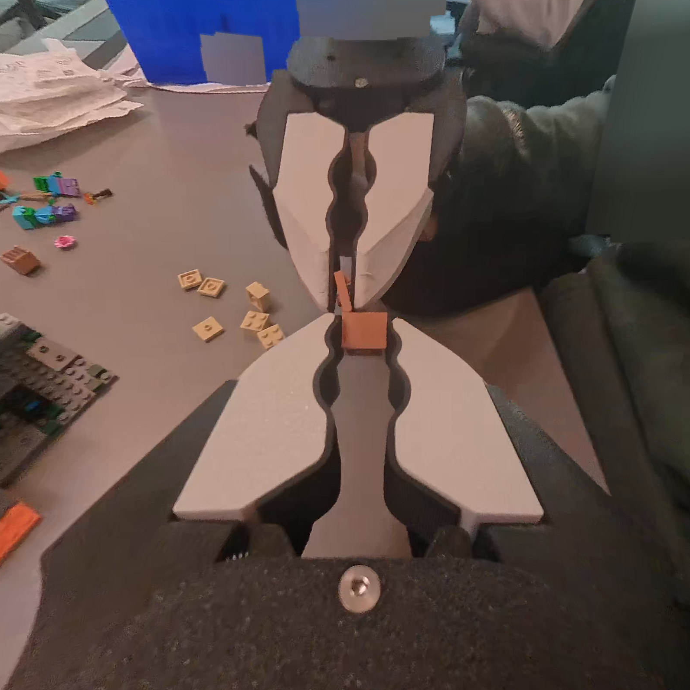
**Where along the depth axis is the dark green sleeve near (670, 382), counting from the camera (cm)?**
17.3

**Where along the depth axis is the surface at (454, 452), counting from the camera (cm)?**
7.3

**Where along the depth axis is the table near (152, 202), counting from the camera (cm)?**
36.2

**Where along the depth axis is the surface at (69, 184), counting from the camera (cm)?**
36.2

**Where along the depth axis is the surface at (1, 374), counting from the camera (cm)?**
24.5

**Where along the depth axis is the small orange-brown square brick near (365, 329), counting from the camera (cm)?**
12.2

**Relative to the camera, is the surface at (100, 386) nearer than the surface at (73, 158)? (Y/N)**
Y

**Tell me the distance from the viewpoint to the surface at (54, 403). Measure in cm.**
23.4

